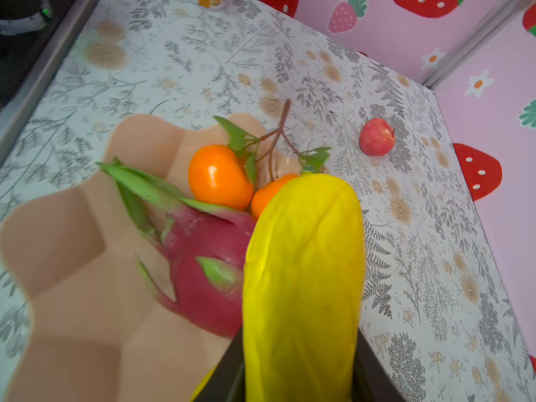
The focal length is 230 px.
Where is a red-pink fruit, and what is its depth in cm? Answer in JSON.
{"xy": [377, 140], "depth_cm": 36.1}
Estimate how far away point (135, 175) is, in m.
0.172
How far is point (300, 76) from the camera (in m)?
0.403
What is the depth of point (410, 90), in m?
0.572
